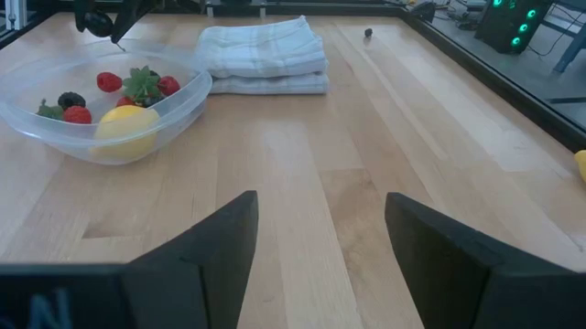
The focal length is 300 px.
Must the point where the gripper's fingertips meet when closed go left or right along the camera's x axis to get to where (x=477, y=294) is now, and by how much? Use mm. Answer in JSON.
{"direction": "right", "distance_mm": 27}

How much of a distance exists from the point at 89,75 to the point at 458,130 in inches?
17.10

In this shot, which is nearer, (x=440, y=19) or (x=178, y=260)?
(x=178, y=260)

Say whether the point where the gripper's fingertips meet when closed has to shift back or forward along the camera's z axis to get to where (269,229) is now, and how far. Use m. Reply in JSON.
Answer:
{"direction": "forward", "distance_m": 0.119}

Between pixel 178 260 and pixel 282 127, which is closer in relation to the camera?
pixel 178 260

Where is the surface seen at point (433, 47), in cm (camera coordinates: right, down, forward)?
(25.2, -20.8, 52.9)

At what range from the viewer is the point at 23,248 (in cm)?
20.6

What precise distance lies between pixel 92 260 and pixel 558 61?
119.79 inches

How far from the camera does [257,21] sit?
578 mm

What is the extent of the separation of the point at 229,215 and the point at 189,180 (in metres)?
0.19

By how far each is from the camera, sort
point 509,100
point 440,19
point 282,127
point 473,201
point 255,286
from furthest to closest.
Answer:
point 440,19, point 509,100, point 282,127, point 473,201, point 255,286

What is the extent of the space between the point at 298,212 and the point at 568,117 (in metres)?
0.33

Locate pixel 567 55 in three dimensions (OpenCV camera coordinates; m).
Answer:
(1.984, -0.780, 2.135)

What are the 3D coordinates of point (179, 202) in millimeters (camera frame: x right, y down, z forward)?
(-92, 32, 243)

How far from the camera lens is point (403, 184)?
0.893ft

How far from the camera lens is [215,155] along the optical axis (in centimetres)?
28.8

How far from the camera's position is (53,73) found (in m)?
0.31

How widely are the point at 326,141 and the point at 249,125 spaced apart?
0.09m

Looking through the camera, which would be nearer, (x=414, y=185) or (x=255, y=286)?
(x=255, y=286)

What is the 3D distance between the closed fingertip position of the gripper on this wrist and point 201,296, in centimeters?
5.6

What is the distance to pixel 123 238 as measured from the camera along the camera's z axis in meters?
0.21

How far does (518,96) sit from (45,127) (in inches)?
20.03

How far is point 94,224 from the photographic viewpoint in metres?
0.22

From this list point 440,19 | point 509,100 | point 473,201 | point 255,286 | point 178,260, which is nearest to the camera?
point 178,260

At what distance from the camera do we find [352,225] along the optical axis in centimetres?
23.5

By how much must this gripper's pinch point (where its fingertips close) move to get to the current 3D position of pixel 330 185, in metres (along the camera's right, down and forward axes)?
(0.024, 0.002, 0.156)

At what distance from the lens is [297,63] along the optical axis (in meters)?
0.35
